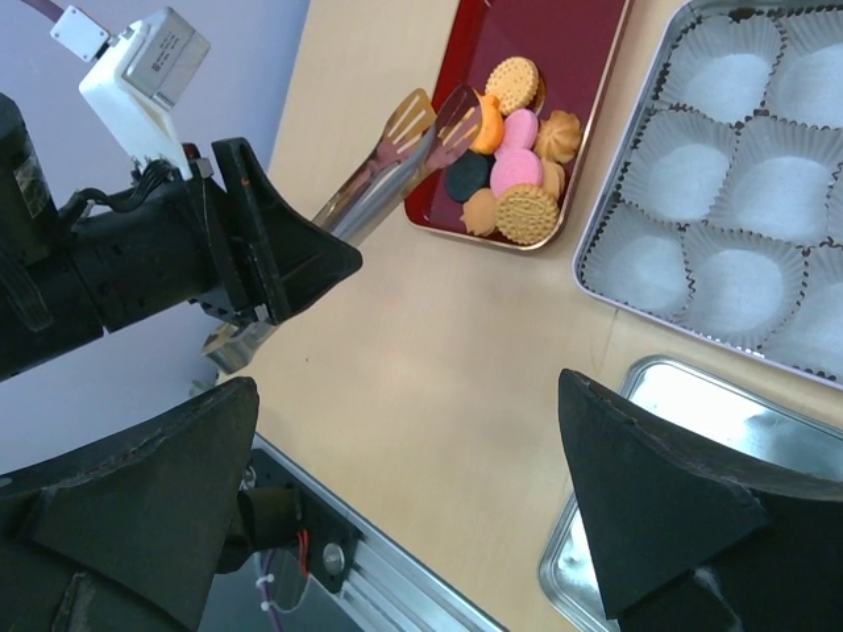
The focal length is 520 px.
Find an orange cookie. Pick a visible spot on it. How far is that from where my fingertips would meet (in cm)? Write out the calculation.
Where the fingertips would meet: at (405, 386), depth ~ 14.9 cm
Orange cookie: at (514, 82), depth ~ 41.9 cm
Ahead = object depth - fingertip depth = 41.9 - 14.9 = 27.0 cm
Right of the fingertips ~ 7.8 cm
Down from the fingertips ~ -21.1 cm
Straight-line distance = sqrt(ahead**2 + right**2 + down**2) = sqrt(27.0**2 + 7.8**2 + (-21.1)**2) = 35.1 cm
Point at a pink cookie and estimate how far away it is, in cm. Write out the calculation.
Position in the image: (519, 165)
Opposite edges: (490, 176), (541, 162)
Size in the image = sqrt((541 - 490)**2 + (176 - 162)**2) = 53 px
Physical size ~ 4.2 cm
Distance from the camera = focal length * physical size / size in the image = 520 * 4.2 / 53 = 41.2 cm
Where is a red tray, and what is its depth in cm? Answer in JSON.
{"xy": [569, 36], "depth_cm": 40.7}
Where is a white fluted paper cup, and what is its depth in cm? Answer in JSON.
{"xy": [675, 177], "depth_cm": 33.4}
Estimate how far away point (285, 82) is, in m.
0.714
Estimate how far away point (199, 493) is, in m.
0.111
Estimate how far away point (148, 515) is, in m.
0.090
